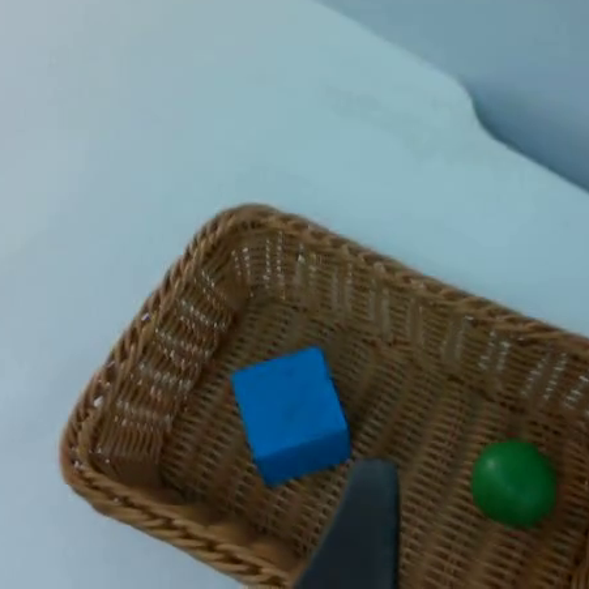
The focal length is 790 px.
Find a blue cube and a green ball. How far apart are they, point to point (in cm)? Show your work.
Blue cube: pixel (286, 396), depth ≈ 40.9 cm
Green ball: pixel (512, 481), depth ≈ 40.3 cm
Gap in the image plane ≈ 12.2 cm
Depth gap = 40.9 − 40.3 = 0.6 cm
Distance = √(gap in the image plane² + depth gap²) = √(12.2² + 0.6²) = 12.2 cm
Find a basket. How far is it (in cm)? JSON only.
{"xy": [443, 374], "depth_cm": 47.2}
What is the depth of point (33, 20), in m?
0.639
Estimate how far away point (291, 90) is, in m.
0.600
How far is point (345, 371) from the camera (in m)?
0.477
